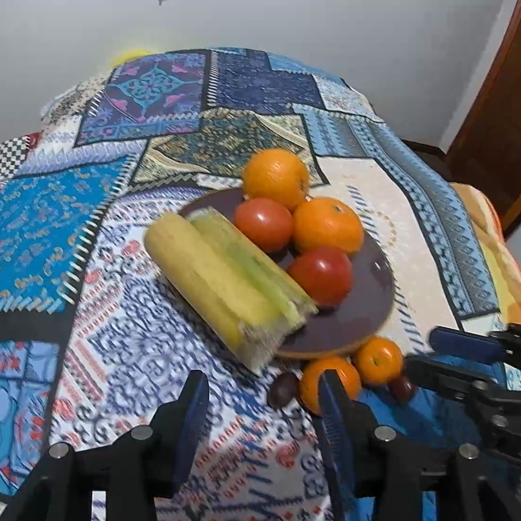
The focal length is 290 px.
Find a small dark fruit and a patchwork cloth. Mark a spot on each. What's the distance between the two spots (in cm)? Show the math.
Small dark fruit: at (283, 387), depth ≈ 16.8 cm
Patchwork cloth: at (60, 334), depth ≈ 17.0 cm
Difference in the image plane ≈ 16.0 cm
Depth difference = 17.0 - 16.8 = 0.2 cm
Straight-line distance = sqrt(difference in the image plane^2 + depth difference^2) = sqrt(16.0^2 + 0.2^2) = 16.0 cm
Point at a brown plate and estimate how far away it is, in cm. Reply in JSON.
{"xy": [339, 330], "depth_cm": 20.1}
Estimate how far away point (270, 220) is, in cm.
21.4
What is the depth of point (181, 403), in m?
0.09
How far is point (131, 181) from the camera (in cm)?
29.0
